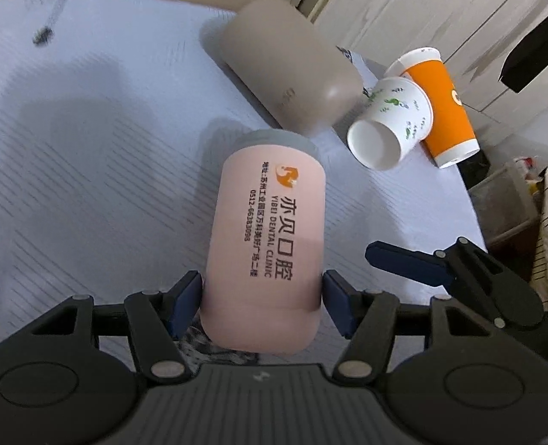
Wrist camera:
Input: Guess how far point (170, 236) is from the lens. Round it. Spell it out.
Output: eighteen centimetres
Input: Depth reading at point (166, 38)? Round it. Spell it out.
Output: twenty-four centimetres
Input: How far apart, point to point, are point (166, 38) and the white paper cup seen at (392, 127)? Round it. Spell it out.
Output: twenty-one centimetres
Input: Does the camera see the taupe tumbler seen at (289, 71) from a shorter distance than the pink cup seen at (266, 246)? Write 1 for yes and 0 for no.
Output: 0
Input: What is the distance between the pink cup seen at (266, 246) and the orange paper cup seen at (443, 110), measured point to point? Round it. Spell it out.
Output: twenty-nine centimetres
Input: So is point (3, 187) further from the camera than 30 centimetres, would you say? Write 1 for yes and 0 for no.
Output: 0
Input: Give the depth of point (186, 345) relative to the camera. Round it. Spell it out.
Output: sixteen centimetres
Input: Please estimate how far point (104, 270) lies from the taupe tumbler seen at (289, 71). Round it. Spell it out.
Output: seventeen centimetres
